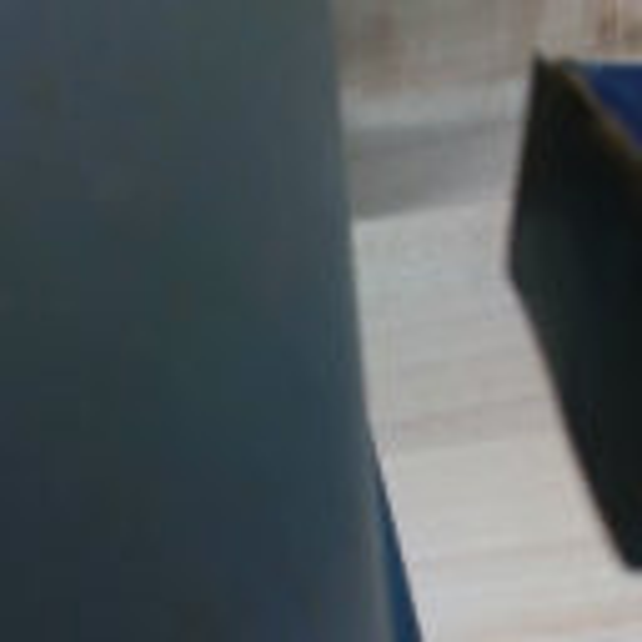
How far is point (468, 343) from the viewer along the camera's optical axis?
13.4 cm

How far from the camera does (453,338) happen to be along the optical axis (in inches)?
5.23

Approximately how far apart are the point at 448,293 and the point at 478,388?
0.02m

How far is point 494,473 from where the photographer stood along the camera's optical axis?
0.15 metres

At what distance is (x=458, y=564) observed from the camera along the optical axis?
0.559ft

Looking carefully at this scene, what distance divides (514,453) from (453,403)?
0.02 m

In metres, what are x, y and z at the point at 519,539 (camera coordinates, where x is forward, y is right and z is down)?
(0.166, 0.052, 0.044)

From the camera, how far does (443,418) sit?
0.473 ft

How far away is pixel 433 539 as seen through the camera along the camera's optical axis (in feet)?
0.54

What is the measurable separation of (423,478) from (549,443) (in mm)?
30

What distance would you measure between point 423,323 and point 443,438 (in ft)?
0.09

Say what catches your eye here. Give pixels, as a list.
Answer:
- blue cup [163, 303]

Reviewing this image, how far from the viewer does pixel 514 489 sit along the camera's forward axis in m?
0.16

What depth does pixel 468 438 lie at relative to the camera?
0.484 ft

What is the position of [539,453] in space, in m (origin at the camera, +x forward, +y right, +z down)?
(0.150, 0.052, 0.024)
